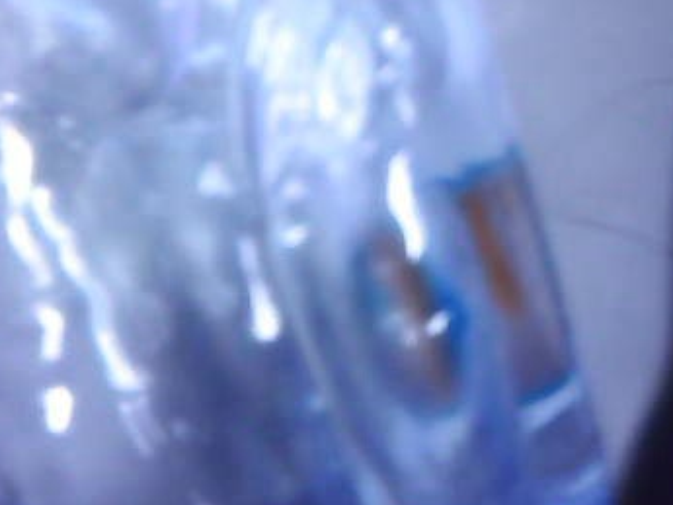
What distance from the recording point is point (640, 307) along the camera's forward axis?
0.128 metres

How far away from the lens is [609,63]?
0.122 m

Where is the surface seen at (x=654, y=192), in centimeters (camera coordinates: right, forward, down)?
(4.6, 12.5, -0.9)

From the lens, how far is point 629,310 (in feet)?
0.419

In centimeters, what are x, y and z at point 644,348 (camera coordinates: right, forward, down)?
(4.6, 12.9, 1.4)

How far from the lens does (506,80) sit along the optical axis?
11.9cm

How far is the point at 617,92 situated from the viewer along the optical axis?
0.123 meters

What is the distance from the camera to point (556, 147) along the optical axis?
4.84 inches

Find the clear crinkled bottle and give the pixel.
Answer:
(244, 234)

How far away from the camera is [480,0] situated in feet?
0.378

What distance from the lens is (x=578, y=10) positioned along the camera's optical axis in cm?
12.0
